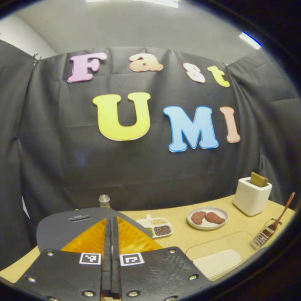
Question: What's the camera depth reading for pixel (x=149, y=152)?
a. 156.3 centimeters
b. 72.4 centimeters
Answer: b

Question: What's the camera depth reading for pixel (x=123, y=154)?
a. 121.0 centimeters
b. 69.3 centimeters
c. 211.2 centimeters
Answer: b

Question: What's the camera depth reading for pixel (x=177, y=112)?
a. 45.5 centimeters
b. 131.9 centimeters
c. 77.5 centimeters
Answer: c

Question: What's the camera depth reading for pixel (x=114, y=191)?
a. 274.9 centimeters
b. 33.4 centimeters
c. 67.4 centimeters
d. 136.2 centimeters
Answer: c

